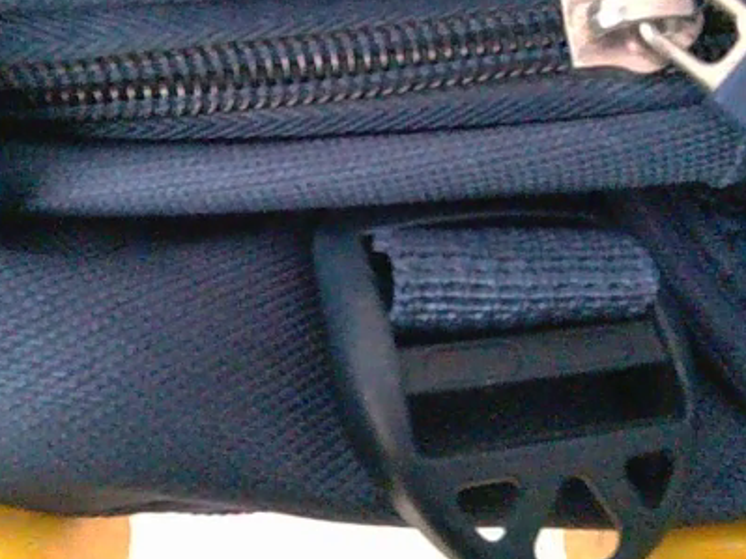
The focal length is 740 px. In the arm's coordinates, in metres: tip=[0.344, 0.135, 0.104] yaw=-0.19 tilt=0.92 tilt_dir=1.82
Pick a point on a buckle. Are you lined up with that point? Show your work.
Buckle: pixel (524, 417)
Spot straight below the gripper: (351, 506)
Offset right in the picture ≈ 0.028 m
Offset up in the picture ≈ 0.008 m
Picture right, in the arm's axes = (cos(yaw), sin(yaw)) = (cos(-0.19), sin(-0.19)) = (0.982, -0.189)
Picture up, in the arm's axes = (-sin(yaw), cos(yaw)) = (0.189, 0.982)
Move = offset right * picture right + offset up * picture up = 0.028 * (0.982, -0.189) + 0.008 * (0.189, 0.982) = (0.029, 0.003) m
Target = tip + move = (0.344, 0.135) + (0.029, 0.003) = (0.373, 0.138) m
Length of the move = sqrt(0.029^2 + 0.003^2) = 0.029 m
Lined up (within 0.02 m)? 0.029 >= 0.02, so no
